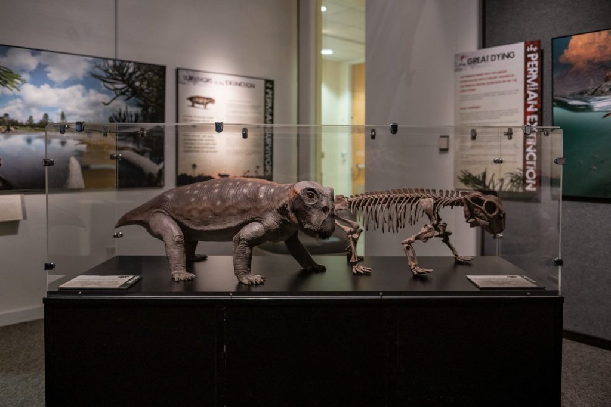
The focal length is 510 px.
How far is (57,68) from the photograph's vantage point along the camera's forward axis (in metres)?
4.22

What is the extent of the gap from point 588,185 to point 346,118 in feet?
9.28

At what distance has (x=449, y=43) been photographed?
434 cm

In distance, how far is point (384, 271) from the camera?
2.75 meters

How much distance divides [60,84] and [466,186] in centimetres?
332

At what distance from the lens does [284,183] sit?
8.84 feet

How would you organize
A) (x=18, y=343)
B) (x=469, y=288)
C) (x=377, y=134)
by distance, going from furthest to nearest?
(x=18, y=343) > (x=377, y=134) > (x=469, y=288)

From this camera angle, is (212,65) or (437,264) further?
(212,65)

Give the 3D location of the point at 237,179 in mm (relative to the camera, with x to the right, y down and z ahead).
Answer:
(-354, -127, 2658)

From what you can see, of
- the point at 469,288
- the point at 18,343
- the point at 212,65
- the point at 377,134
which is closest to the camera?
the point at 469,288

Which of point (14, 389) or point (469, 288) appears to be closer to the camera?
point (469, 288)

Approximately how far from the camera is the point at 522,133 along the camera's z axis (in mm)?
2697

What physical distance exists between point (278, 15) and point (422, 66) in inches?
80.5

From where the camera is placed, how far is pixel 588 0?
3.75 meters

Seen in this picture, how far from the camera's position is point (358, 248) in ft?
10.7

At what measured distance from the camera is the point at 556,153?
256 cm

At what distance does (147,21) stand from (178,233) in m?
2.92

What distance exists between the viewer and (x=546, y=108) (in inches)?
157

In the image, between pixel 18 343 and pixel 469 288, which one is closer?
pixel 469 288

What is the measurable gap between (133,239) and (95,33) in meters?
2.36

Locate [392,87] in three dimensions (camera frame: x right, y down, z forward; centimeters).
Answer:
(77, -102, 452)

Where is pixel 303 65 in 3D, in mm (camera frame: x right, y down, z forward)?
(-23, -1540, 5738)

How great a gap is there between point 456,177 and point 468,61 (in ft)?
5.49
